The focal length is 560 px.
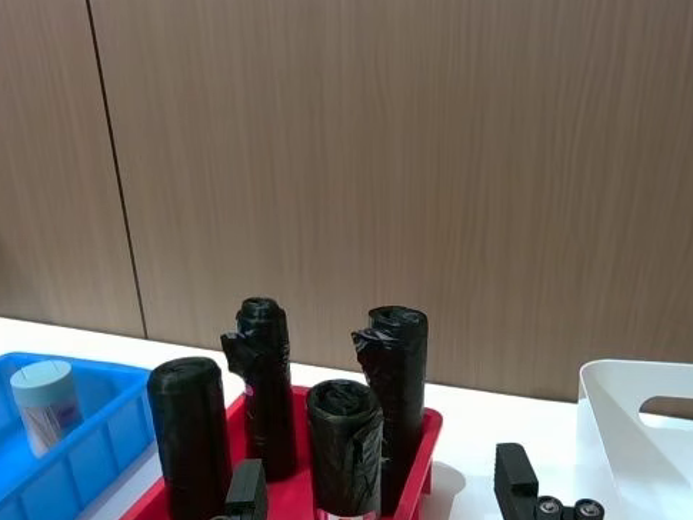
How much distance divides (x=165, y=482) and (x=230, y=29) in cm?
45.3

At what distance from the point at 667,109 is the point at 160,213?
55.6cm

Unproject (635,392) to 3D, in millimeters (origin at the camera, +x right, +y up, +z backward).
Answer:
(233, -107, -438)

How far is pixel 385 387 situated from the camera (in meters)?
0.416

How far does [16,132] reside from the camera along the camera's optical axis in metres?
0.736

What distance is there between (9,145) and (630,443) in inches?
31.25

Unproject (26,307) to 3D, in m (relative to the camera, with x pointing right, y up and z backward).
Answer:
(-0.467, -0.071, -0.831)

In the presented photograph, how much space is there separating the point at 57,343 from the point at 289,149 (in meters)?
0.429

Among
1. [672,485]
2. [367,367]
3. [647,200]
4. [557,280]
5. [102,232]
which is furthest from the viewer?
[102,232]

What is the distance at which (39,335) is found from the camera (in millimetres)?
792

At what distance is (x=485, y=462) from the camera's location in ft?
1.650

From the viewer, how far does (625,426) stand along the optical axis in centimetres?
44.8

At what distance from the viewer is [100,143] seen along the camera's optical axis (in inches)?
27.52

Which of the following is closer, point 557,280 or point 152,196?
point 557,280

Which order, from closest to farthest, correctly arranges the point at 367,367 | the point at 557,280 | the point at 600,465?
the point at 600,465, the point at 367,367, the point at 557,280

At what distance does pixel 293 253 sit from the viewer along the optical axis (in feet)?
2.146

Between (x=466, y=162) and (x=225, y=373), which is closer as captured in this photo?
(x=466, y=162)

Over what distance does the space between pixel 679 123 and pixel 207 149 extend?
477 millimetres

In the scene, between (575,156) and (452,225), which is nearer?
(575,156)

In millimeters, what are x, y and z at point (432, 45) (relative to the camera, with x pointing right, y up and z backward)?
(81, 201, -535)

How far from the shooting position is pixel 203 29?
61.2 centimetres

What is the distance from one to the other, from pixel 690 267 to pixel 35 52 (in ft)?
2.478

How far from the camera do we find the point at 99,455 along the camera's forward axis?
18.52 inches
